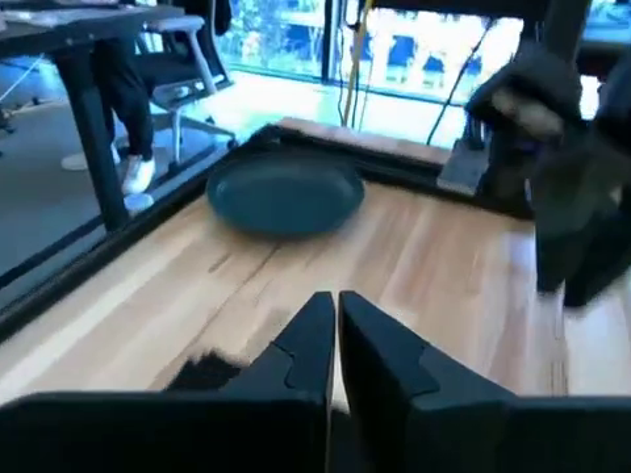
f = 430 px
camera-nearest of point (352, 145) and point (175, 151) - Point (352, 145)
point (278, 146) or point (233, 285) nearer camera - Point (233, 285)
true distance point (352, 145) to point (105, 375) - 0.46 m
point (187, 153)/point (270, 86) farther from lens - Point (270, 86)
